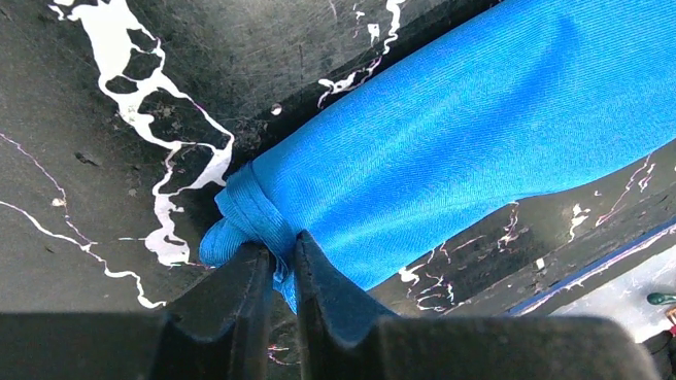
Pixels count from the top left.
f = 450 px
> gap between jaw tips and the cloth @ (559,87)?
3.6 in.
